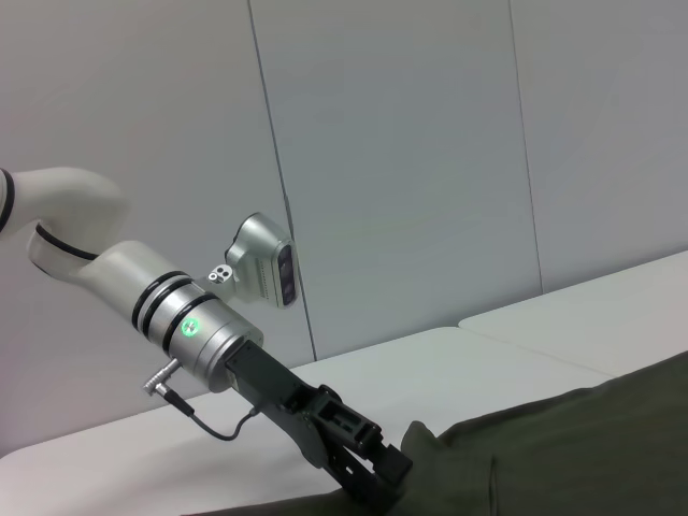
which is deeper the surface at (178, 223) or the surface at (488, 98)
the surface at (488, 98)
Which lies at the greater depth: the surface at (201, 457) or the surface at (382, 106)?
the surface at (382, 106)
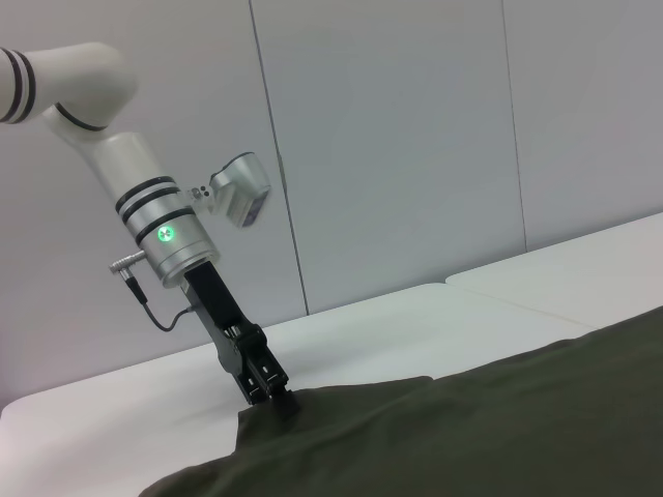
which is deeper the surface at (24, 38) or the surface at (267, 90)
the surface at (267, 90)
Which lies at the greater depth: the surface at (200, 287) or the surface at (455, 106)?
the surface at (455, 106)
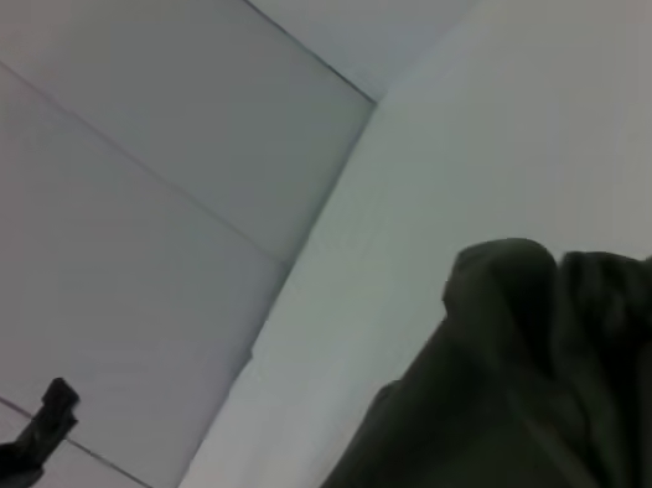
which is deeper the surface at (502, 218) or the surface at (0, 150)
the surface at (0, 150)
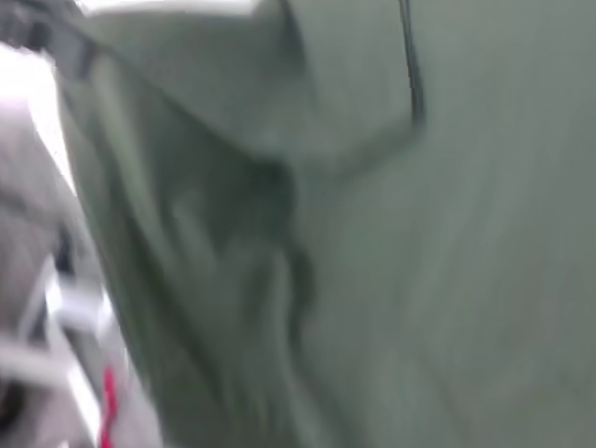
which is deeper the surface at (433, 368) or the surface at (337, 71)
the surface at (337, 71)
